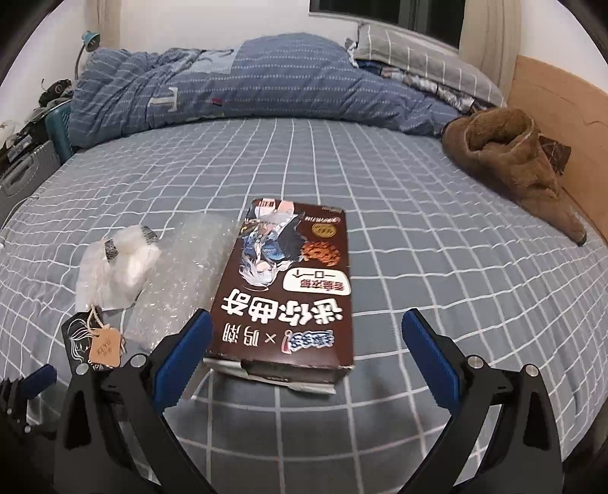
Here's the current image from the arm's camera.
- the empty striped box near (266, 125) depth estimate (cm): Empty striped box not found
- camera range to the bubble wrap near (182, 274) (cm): 16.8
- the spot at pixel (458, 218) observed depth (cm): 31.2
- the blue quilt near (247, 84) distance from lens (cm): 54.6
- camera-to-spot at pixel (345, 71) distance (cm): 56.1
